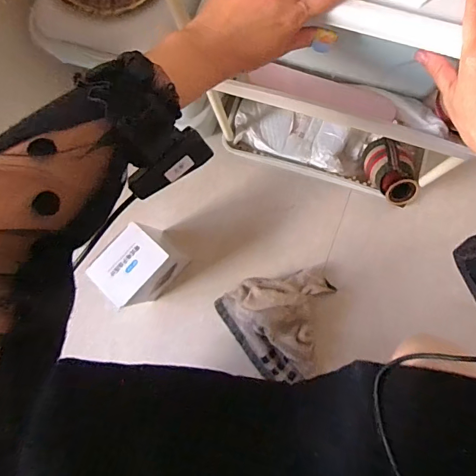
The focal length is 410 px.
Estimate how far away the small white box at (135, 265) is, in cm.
68.2
